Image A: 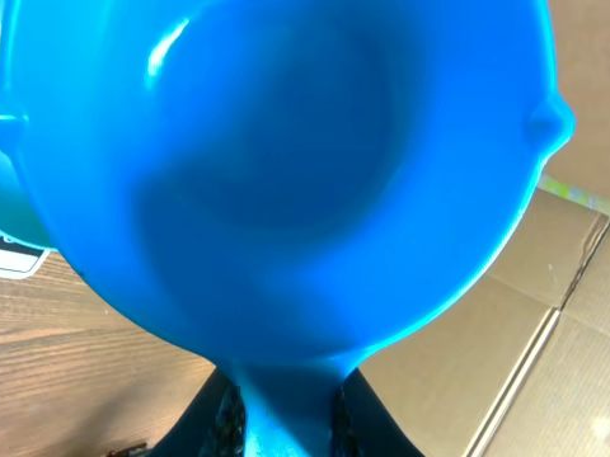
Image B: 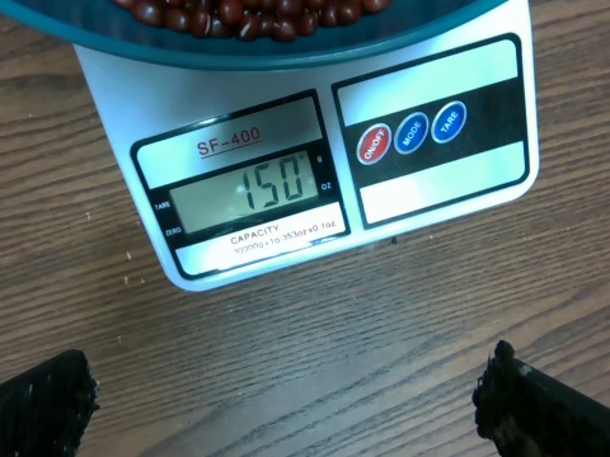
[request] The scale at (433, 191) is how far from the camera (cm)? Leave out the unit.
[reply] 16.1
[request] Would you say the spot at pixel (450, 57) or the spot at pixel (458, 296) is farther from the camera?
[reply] spot at pixel (458, 296)
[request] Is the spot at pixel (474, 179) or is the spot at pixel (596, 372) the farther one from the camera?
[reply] spot at pixel (596, 372)
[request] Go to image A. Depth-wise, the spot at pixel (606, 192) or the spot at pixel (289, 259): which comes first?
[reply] spot at pixel (289, 259)
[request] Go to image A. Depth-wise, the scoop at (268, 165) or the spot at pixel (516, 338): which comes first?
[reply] scoop at (268, 165)
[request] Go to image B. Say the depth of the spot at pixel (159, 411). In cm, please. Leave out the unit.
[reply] 18.9
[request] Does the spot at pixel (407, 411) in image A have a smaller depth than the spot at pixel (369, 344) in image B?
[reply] no
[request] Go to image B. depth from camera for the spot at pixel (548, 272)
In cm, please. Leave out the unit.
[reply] 19.0
